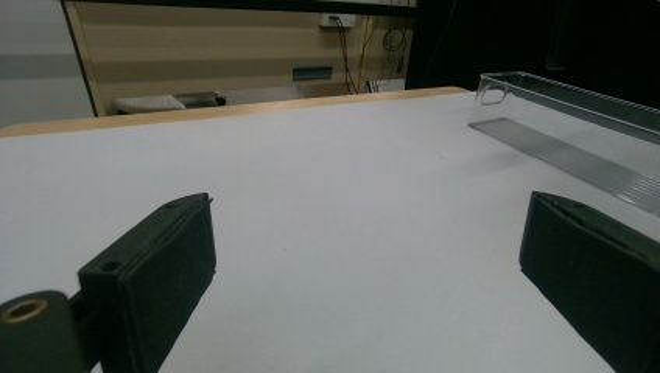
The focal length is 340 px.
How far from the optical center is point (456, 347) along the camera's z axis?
0.18 meters

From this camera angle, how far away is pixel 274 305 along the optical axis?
0.642ft

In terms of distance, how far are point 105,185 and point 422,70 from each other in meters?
1.48

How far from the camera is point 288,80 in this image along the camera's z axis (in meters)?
1.59

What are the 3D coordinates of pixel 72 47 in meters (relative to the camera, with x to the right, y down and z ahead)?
(-0.861, -0.465, 1.118)

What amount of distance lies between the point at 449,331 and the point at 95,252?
0.736ft

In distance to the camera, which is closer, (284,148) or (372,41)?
(284,148)

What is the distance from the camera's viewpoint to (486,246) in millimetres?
259

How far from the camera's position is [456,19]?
4.316 ft

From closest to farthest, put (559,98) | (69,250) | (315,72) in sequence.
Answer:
(69,250) < (559,98) < (315,72)

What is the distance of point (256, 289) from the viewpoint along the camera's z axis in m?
0.20

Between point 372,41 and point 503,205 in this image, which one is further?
point 372,41

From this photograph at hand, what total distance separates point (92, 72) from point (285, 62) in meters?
0.75

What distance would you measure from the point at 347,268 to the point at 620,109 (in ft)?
1.34

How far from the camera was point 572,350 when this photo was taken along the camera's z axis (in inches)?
7.40

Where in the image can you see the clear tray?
(568, 140)

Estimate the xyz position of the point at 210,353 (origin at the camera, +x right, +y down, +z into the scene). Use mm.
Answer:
(-59, 84, 167)

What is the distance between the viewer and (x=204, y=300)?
0.19 metres
